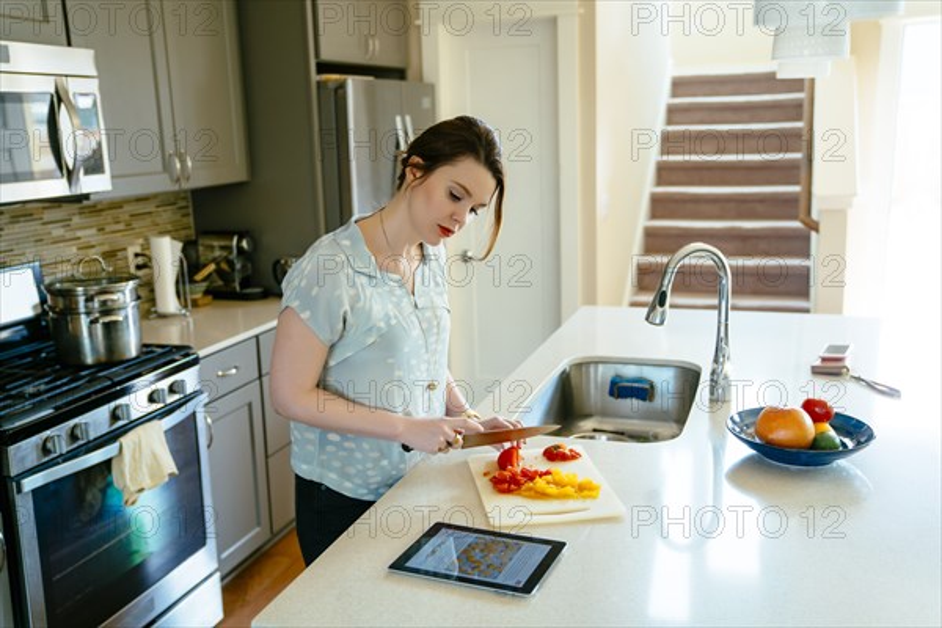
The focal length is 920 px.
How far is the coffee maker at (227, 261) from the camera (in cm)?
367.0
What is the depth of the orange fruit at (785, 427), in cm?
173.2
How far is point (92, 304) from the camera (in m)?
2.475
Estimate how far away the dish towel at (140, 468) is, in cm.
242.4
